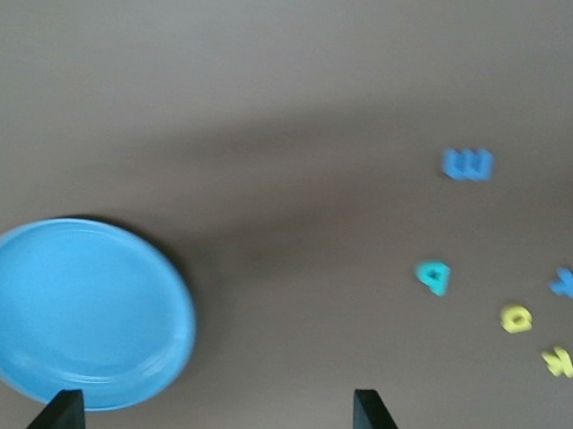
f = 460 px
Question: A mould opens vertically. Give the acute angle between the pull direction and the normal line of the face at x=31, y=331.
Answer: ~5°.

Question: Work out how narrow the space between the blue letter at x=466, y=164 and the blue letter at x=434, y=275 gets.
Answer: ~0.08 m.

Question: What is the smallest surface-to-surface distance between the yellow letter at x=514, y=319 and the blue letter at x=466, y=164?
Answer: ~0.14 m.

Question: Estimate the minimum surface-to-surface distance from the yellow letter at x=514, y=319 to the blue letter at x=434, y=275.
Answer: ~0.07 m.

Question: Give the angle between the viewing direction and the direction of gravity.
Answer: ~19°.

